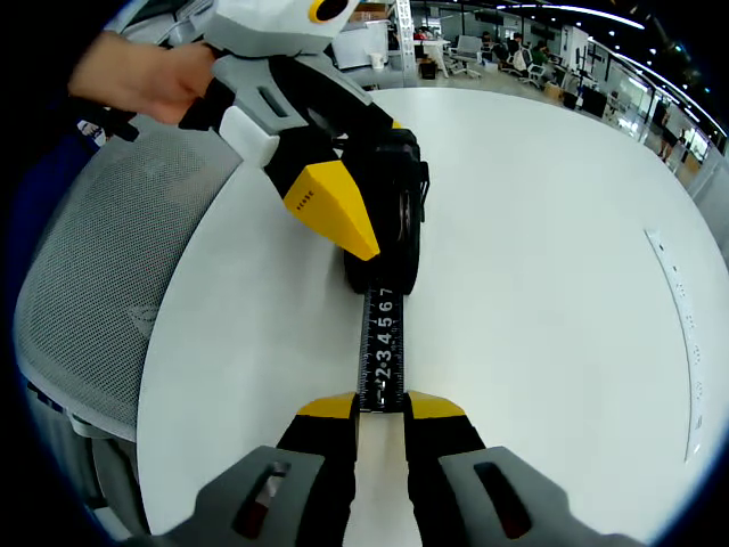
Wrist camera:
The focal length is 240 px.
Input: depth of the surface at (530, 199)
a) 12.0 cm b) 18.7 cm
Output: b
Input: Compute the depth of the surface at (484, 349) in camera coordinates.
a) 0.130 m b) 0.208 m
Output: a
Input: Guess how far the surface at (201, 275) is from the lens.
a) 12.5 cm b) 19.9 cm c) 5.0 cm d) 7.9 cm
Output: b
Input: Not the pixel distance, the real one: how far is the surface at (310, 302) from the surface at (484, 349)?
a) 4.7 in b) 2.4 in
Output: a
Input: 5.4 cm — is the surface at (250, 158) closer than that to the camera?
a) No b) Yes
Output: a
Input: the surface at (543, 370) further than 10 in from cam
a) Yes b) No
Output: b
